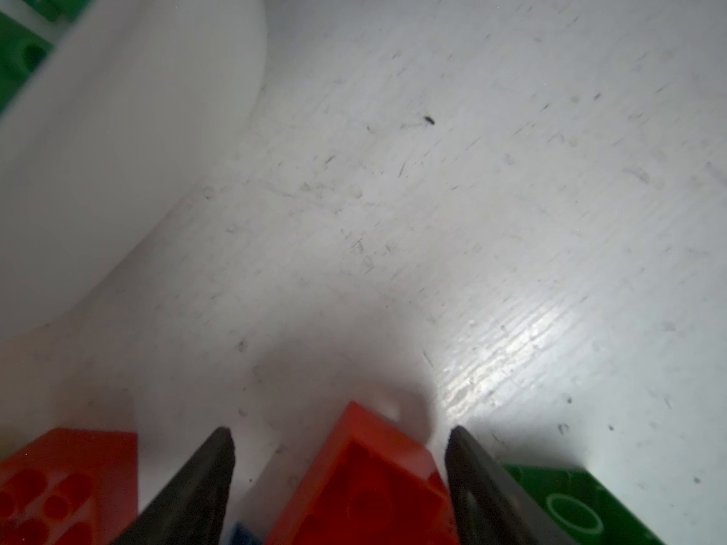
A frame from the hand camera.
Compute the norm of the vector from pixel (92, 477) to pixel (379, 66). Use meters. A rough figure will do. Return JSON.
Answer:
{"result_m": 0.15}
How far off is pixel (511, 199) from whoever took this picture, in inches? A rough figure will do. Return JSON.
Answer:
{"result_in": 4}
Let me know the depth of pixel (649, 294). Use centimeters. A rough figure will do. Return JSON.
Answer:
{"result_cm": 11}
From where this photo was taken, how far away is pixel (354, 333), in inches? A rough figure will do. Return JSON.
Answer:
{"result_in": 4}
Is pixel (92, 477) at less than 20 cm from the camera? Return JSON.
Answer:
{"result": true}
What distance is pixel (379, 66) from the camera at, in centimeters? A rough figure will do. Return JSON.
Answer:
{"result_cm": 10}
